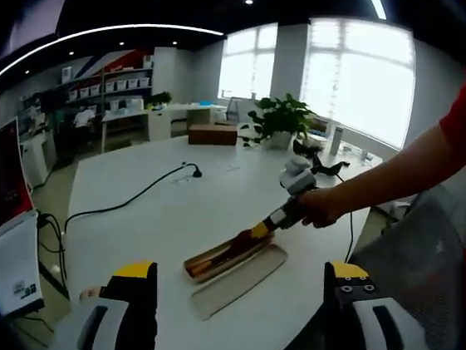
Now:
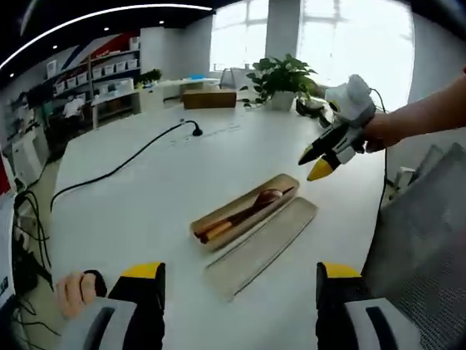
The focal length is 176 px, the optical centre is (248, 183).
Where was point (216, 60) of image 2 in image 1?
[224, 86]
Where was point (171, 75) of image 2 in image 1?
[181, 98]
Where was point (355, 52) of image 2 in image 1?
[357, 84]
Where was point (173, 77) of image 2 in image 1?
[182, 101]
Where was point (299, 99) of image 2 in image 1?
[296, 138]
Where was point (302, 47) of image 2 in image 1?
[308, 79]
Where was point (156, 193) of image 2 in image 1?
[158, 230]
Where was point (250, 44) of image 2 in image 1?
[258, 73]
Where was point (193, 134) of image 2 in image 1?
[194, 175]
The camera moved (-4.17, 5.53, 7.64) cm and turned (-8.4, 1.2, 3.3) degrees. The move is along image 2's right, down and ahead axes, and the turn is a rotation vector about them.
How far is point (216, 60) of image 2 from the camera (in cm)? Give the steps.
Match in image 1: (224, 86)
Lens distortion: too large to triangulate
Estimated depth ~ 352.3 cm
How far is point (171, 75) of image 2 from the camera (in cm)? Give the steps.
Match in image 1: (181, 98)
Lens distortion: too large to triangulate
Estimated depth ~ 455.8 cm
